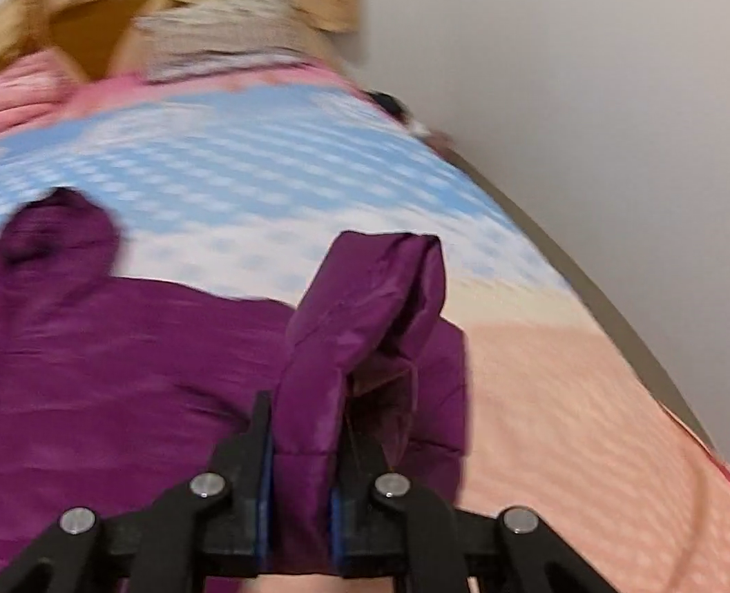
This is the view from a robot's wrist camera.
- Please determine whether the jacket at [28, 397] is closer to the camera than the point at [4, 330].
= yes
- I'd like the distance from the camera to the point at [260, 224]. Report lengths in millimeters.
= 513
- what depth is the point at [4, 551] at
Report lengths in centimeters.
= 16.3
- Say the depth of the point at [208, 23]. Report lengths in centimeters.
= 122.1
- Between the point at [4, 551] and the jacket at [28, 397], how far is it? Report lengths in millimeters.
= 141
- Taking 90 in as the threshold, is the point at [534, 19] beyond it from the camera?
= no
